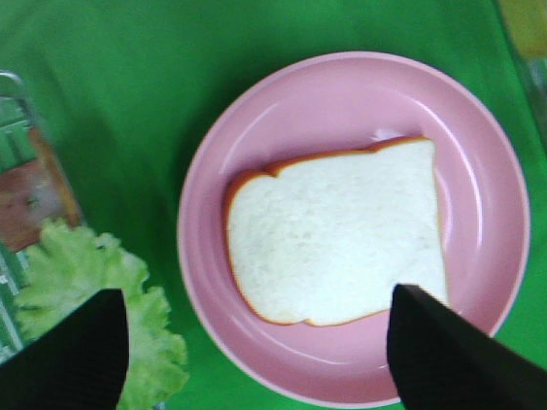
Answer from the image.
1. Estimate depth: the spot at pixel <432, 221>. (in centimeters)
Estimated at 29.2 cm.
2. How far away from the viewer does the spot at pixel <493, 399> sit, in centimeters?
Roughly 7.6 cm from the viewpoint.
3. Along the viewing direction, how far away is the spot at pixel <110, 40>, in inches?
Maybe 10.6 in.
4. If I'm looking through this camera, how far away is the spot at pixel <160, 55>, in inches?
That's 10.9 in.
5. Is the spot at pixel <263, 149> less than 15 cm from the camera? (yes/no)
No
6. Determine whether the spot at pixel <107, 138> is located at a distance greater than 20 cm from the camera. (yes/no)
Yes
